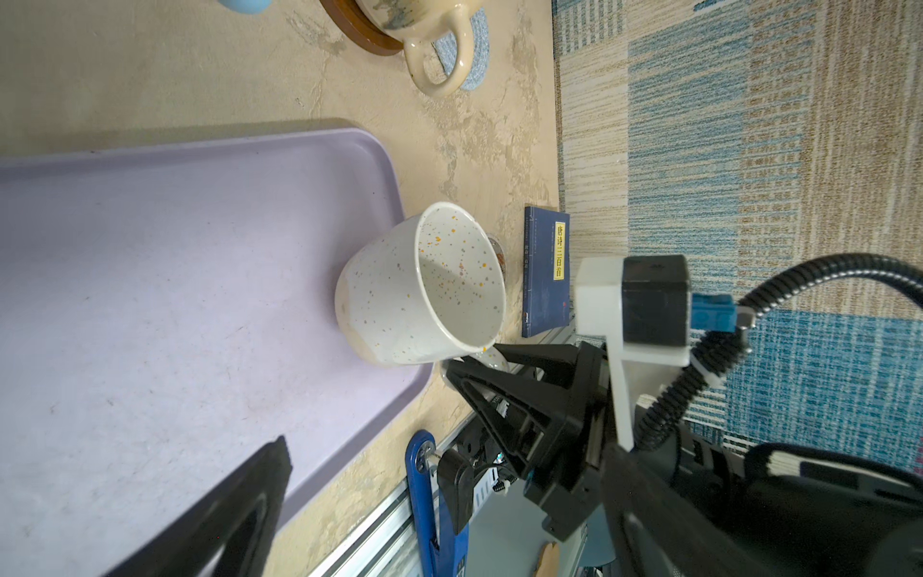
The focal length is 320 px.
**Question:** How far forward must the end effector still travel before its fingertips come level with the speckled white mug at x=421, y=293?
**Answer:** 0.090 m.

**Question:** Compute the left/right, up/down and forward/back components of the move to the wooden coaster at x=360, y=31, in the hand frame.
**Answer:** Left by 0.058 m, up by 0.134 m, forward by 0.232 m.

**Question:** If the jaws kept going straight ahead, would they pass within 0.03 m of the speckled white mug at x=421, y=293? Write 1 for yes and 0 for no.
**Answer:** 1

